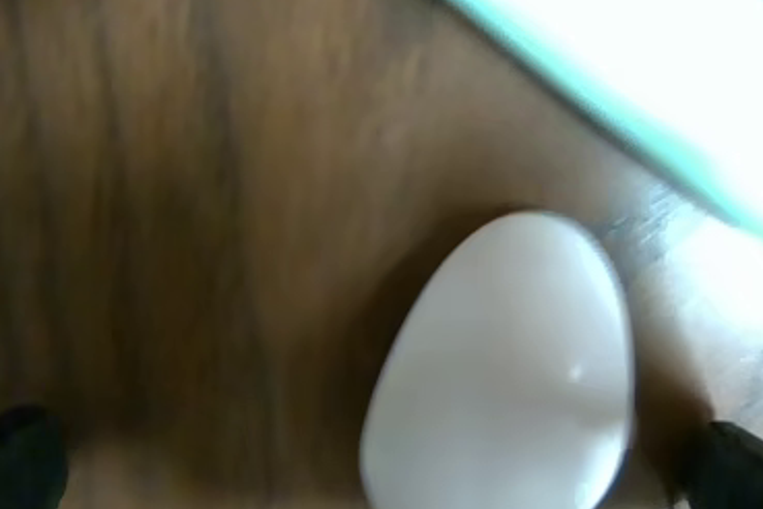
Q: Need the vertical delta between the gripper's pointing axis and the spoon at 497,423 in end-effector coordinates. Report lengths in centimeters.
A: Up: 0.8 cm
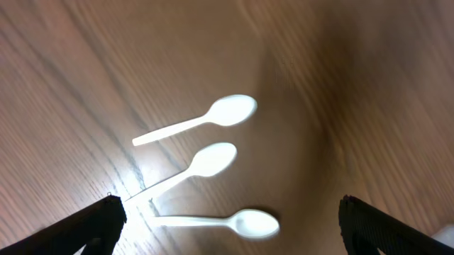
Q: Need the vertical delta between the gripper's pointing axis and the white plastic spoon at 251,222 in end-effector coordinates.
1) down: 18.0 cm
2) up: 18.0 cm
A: 1
